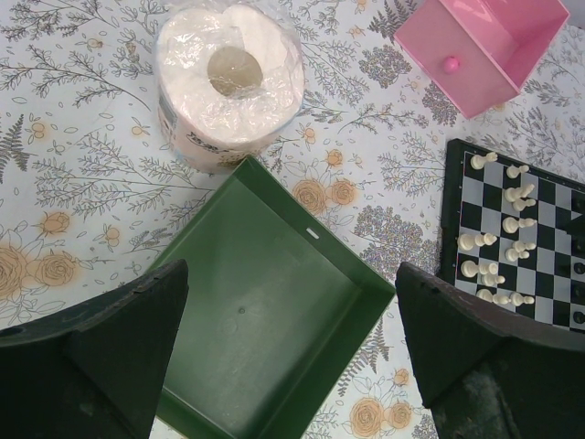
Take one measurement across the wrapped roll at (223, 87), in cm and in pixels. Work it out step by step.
Actual size ≈ 10.4 cm
Edge pixels: (160, 89), (304, 86)
Size in pixels = √((304 − 160)² + (89 − 86)²) = 144 px
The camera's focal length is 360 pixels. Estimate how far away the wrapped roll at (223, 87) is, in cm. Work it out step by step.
Depth = focal length × actual size / size in pixels = 360 × 10.4 / 144 = 26.0 cm
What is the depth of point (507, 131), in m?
0.492
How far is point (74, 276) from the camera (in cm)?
29.9
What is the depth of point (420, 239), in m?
0.420
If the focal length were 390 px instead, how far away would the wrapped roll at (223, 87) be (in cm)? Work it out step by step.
Depth = focal length × actual size / size in pixels = 390 × 10.4 / 144 = 28.2 cm
